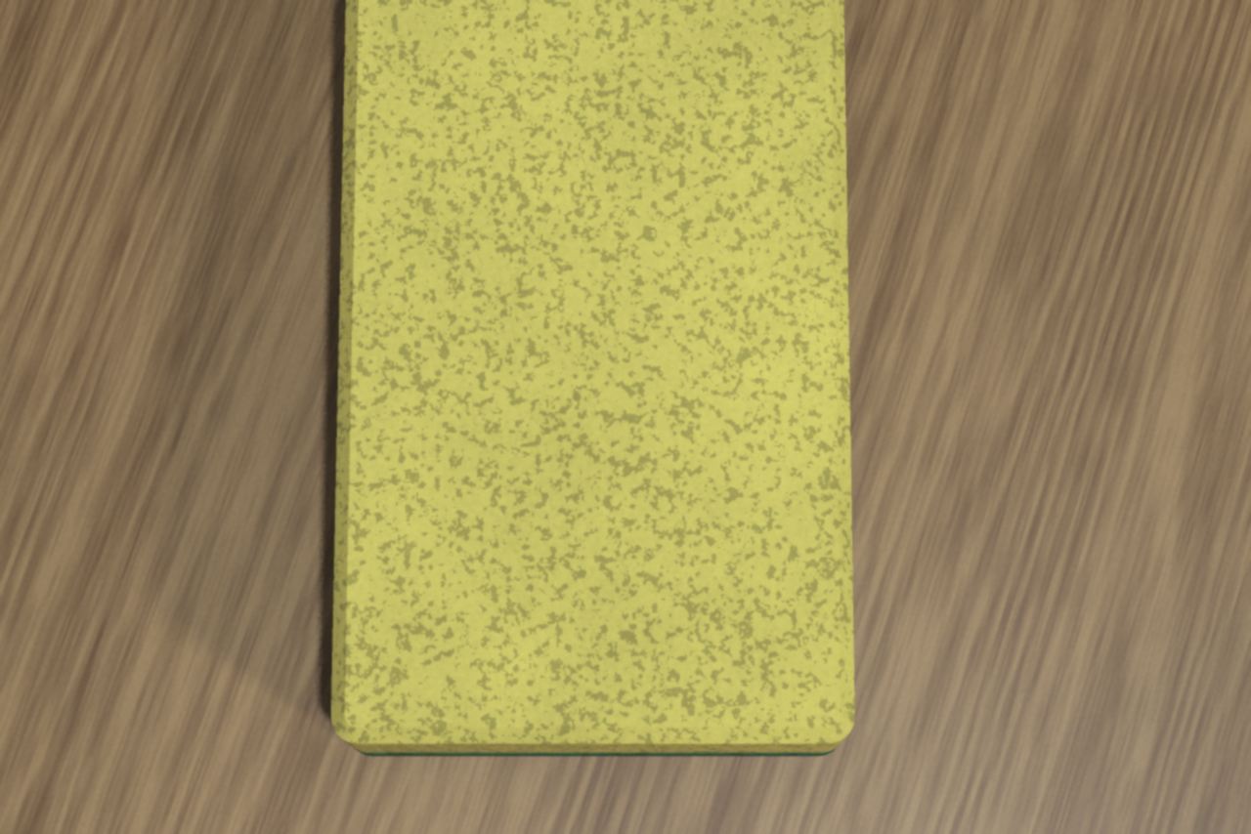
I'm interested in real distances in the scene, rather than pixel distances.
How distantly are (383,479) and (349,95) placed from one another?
0.055 metres

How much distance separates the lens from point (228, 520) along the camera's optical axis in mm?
409

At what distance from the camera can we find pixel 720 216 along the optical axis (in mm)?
391

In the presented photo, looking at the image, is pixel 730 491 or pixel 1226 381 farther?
pixel 1226 381

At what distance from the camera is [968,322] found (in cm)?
41.4

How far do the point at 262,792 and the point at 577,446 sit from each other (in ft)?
0.226

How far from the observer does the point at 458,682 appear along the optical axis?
378 millimetres

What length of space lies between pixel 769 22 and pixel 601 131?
0.093 feet

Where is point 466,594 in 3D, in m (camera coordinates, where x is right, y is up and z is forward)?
(-0.021, -0.024, 0.381)

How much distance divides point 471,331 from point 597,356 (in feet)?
0.058

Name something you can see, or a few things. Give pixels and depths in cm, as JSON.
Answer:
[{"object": "sponge", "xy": [593, 381], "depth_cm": 38.6}]

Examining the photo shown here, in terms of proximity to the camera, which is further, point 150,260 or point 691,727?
point 150,260

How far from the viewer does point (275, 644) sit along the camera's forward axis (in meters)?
0.406

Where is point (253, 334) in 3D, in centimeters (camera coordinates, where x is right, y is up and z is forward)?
(-5.5, 1.2, 41.5)

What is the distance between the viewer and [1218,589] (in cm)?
40.7

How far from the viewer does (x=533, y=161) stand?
1.288ft

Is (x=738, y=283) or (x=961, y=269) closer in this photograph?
(x=738, y=283)

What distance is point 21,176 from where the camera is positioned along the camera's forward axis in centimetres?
41.9
